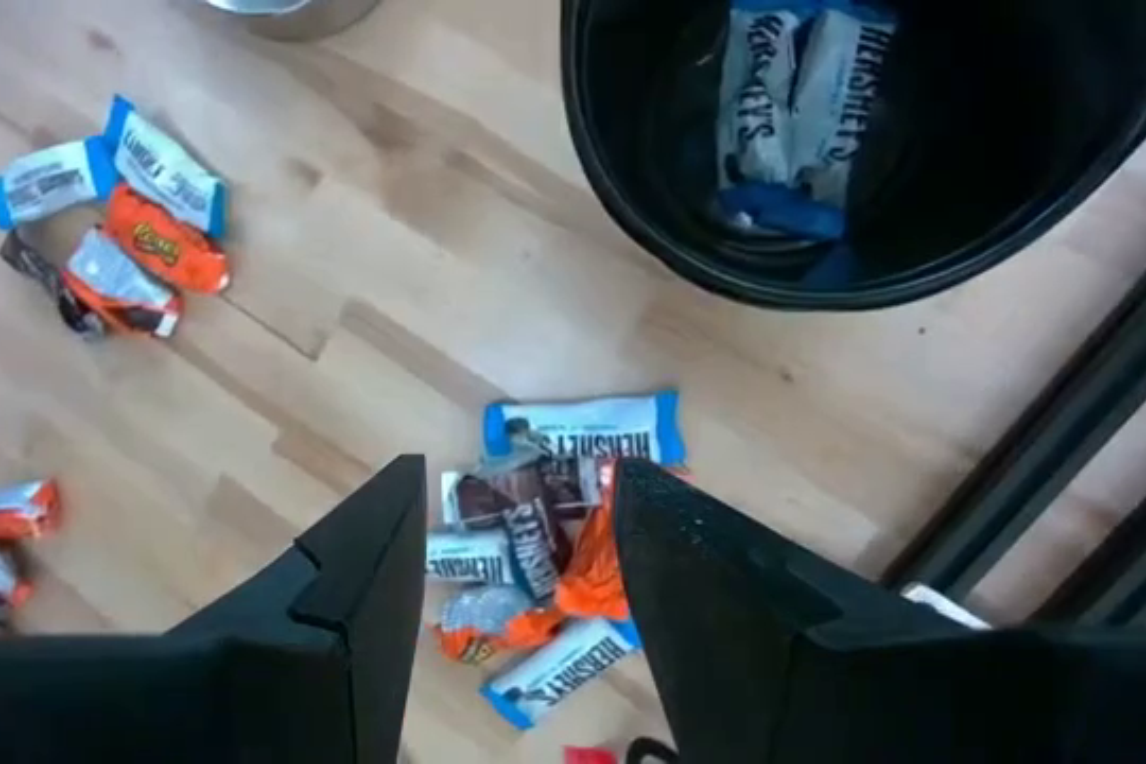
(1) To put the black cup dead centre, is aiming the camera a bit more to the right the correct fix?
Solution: yes
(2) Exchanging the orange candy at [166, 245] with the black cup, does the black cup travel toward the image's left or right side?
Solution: left
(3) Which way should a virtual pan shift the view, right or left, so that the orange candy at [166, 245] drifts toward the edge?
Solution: right
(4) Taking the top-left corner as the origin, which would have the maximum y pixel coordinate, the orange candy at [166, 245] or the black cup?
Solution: the orange candy
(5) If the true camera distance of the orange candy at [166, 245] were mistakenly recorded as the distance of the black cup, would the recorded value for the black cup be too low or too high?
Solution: too high
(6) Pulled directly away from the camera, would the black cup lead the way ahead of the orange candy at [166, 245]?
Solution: no
